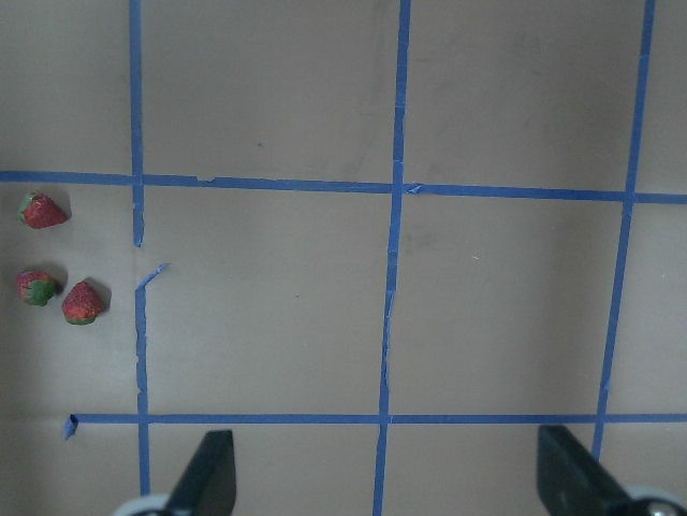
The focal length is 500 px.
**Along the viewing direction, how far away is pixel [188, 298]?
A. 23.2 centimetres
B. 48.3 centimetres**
B

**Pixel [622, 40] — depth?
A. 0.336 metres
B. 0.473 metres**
B

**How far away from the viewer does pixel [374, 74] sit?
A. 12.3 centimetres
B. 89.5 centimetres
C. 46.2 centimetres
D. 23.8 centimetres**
C

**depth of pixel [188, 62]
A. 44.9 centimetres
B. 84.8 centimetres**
A

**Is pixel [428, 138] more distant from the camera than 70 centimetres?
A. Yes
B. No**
B

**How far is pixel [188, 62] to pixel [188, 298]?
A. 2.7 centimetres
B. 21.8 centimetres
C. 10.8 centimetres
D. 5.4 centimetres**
B

